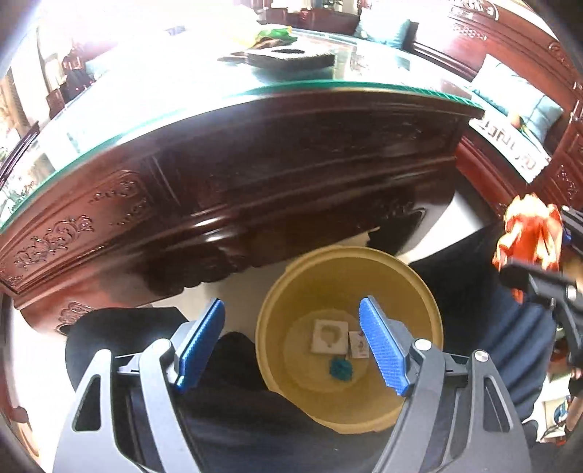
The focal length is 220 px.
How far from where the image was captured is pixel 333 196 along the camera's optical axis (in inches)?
11.64

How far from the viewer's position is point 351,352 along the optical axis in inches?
18.82

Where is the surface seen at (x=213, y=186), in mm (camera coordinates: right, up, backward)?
(-84, 60, -222)

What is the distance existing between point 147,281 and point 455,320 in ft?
1.518

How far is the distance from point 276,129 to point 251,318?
18.68 inches

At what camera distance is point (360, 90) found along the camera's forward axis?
165mm

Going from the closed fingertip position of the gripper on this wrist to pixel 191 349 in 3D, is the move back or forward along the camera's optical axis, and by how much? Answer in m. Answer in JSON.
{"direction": "back", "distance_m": 0.060}

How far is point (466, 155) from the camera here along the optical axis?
592 millimetres

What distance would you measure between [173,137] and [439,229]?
2.468 ft

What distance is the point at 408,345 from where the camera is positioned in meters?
0.071

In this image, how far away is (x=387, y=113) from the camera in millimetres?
205

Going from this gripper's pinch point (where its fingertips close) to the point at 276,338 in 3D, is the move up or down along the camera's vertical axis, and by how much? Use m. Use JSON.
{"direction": "down", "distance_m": 0.110}

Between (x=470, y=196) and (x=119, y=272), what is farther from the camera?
(x=470, y=196)

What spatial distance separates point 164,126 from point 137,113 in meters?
0.047

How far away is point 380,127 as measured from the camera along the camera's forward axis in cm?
22.7

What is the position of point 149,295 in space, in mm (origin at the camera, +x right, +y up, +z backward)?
(-225, -82, -294)

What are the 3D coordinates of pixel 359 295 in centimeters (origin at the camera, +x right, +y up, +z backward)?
(14.1, -11.1, -44.9)

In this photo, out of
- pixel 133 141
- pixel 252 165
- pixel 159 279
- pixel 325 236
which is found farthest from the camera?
pixel 325 236

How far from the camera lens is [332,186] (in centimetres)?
28.3

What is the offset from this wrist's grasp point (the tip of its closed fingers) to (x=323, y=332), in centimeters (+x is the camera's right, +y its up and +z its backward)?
(7.4, -17.8, -36.7)

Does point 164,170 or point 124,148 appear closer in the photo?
point 124,148

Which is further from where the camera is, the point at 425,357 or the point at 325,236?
the point at 325,236

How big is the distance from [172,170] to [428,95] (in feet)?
0.964

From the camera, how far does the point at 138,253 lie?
0.239 meters

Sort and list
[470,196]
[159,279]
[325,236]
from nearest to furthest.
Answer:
[159,279], [325,236], [470,196]

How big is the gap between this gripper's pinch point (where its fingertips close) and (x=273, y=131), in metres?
0.150

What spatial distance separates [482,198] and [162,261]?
93.4 cm
